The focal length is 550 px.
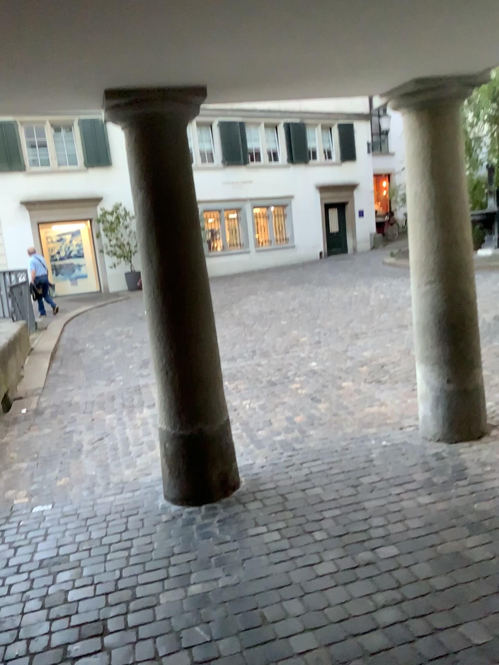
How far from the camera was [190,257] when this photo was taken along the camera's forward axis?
2891mm

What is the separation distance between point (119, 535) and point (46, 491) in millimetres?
928

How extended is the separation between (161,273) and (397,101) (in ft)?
5.72

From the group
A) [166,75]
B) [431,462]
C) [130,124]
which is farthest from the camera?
[431,462]

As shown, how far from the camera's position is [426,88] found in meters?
3.19

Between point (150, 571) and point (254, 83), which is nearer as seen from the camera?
point (150, 571)

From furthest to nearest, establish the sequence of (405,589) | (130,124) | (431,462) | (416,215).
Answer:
(416,215) > (431,462) > (130,124) > (405,589)

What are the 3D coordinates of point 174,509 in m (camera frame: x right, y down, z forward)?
(-0.40, 0.99, 2.95)

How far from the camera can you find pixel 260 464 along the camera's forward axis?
338 cm

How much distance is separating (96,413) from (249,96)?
300 cm

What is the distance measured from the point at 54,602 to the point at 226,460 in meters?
1.14

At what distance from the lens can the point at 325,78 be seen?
2.90m

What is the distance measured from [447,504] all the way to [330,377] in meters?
2.33

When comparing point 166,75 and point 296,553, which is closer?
point 296,553

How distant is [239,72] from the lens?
2.66 metres

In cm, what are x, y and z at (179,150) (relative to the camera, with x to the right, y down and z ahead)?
(-36, -90, 285)

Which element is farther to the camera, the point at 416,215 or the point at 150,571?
the point at 416,215

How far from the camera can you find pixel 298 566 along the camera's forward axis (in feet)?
7.54

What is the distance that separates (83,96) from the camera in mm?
2723

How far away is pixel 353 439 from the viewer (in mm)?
3625

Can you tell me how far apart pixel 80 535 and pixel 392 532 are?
1545 millimetres

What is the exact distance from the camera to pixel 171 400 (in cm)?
298

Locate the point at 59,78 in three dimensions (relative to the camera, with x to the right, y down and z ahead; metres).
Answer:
(-0.83, -1.09, 2.43)
